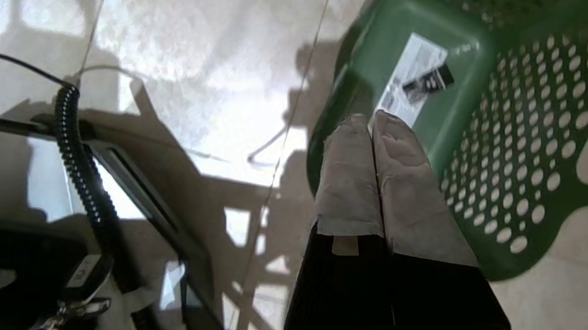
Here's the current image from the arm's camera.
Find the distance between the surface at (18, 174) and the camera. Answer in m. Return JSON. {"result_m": 0.449}
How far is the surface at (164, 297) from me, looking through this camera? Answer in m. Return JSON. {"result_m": 0.485}
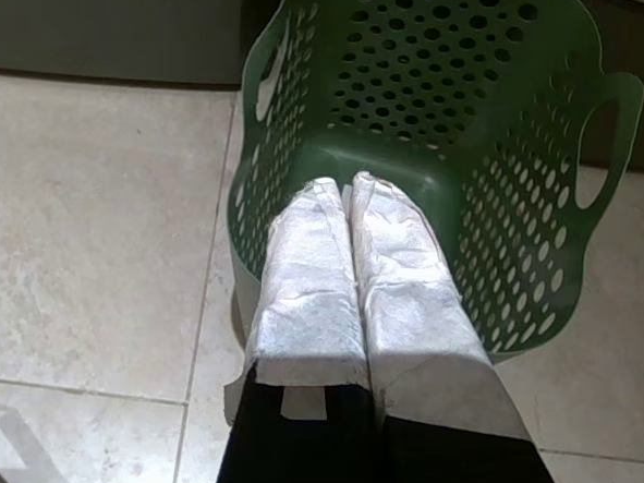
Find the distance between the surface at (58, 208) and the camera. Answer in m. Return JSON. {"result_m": 0.832}
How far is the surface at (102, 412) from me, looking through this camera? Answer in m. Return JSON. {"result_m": 0.747}
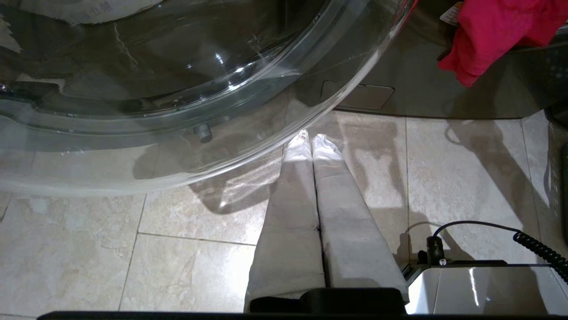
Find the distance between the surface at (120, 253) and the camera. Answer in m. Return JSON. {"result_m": 0.731}
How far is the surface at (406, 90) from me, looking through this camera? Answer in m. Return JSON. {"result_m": 0.699}
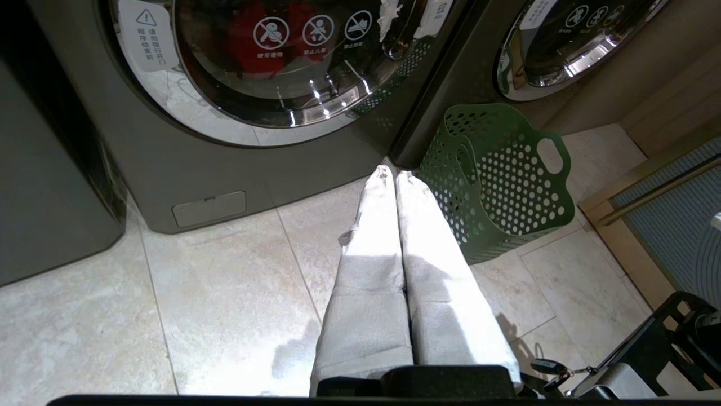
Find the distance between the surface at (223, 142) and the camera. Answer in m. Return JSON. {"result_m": 0.703}
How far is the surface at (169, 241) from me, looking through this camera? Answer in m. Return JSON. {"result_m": 0.938}
